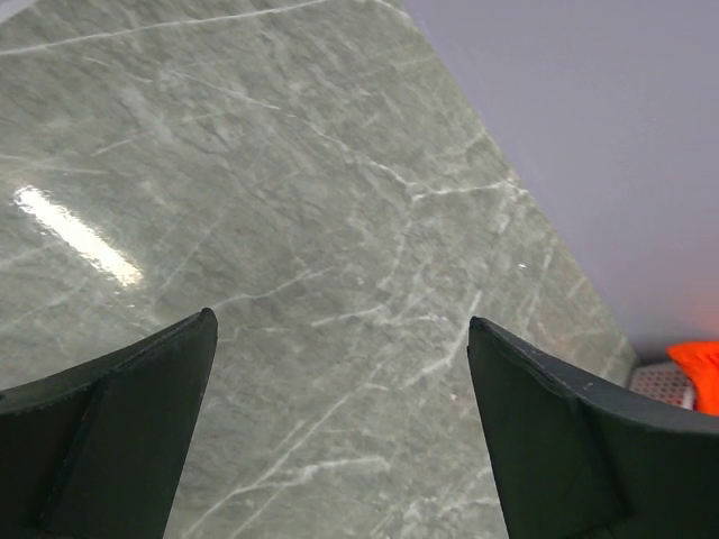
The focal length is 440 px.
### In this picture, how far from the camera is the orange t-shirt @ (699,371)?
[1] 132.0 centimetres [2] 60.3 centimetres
2

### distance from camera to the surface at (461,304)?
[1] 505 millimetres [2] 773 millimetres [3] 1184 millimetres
1

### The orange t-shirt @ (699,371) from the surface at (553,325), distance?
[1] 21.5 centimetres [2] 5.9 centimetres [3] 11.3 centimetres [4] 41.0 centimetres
1

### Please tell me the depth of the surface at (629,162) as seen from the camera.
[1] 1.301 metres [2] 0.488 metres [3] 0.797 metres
2

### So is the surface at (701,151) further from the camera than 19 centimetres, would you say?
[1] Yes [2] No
1

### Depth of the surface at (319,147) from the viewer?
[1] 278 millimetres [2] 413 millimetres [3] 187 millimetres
2

